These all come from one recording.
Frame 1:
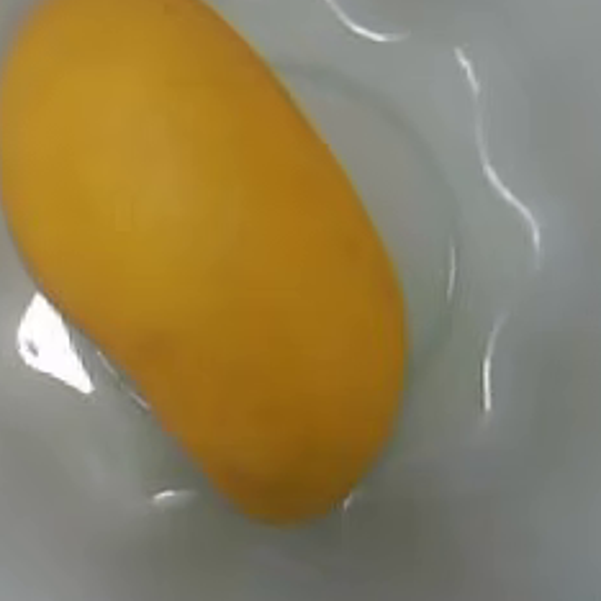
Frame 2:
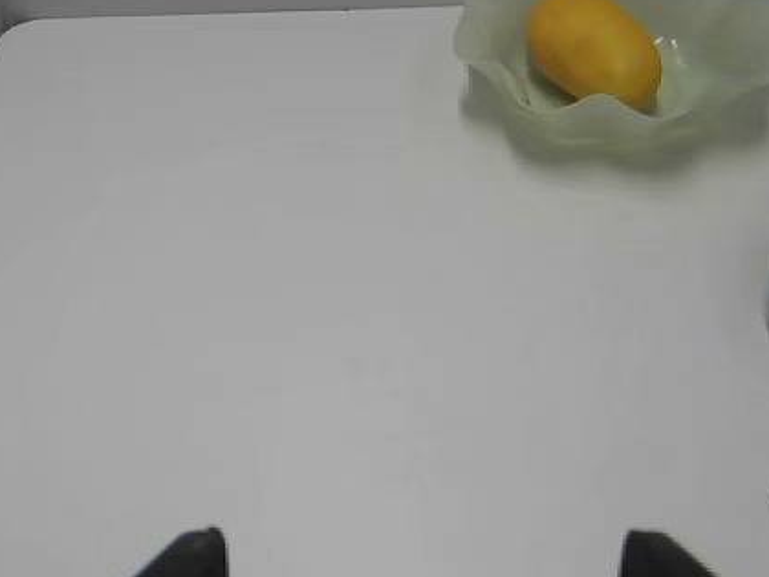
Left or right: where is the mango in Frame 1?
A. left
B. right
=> A
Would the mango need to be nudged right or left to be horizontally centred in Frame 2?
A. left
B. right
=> A
